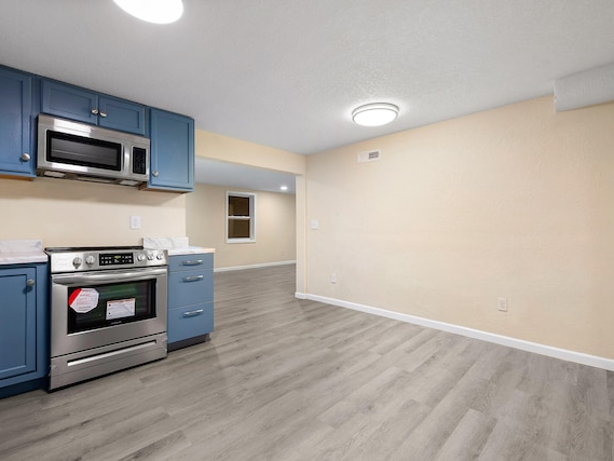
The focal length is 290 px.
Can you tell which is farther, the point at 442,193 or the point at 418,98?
the point at 442,193

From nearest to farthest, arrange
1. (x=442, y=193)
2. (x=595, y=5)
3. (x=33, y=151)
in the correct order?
(x=595, y=5), (x=33, y=151), (x=442, y=193)

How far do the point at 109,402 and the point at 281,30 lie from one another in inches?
104

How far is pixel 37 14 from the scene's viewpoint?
163 cm

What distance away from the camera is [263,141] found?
406cm

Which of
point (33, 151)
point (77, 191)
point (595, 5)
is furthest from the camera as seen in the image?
point (77, 191)

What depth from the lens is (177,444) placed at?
1.54 m

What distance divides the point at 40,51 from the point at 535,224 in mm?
4207

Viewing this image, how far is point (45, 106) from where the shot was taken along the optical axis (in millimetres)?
2248

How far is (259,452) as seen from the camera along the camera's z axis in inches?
58.8

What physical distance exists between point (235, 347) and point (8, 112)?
262 cm

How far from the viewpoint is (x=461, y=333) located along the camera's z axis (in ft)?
10.6

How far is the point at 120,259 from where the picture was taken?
2332mm

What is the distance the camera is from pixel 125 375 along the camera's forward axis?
227 centimetres

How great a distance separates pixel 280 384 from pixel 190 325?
3.75 ft

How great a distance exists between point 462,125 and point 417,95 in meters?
0.86

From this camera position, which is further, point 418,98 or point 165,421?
point 418,98

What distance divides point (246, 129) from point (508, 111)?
9.08 feet

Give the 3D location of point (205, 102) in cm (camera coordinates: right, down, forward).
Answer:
(-97, -123, 277)

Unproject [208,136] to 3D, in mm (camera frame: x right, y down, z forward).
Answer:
(-1221, -1163, 3595)

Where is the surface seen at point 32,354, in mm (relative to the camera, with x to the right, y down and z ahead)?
(-1911, 864, 1986)

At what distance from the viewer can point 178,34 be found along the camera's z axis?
182cm

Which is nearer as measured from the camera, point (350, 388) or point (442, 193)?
point (350, 388)
